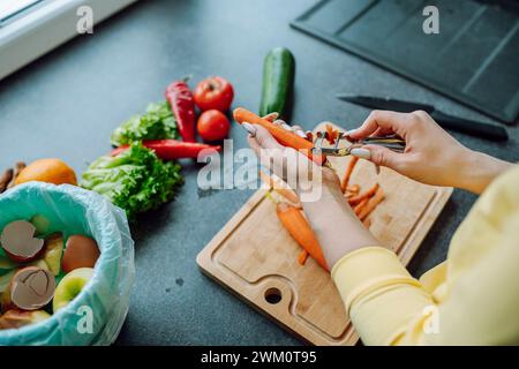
Comparing the kitchen knife with the orange carrot @ (278, 133), the object at greater depth is the kitchen knife.
From the viewpoint of this photo, the vegetable peeler is 93.4 cm away.
The overall length of the kitchen knife works out to 29.7 cm.
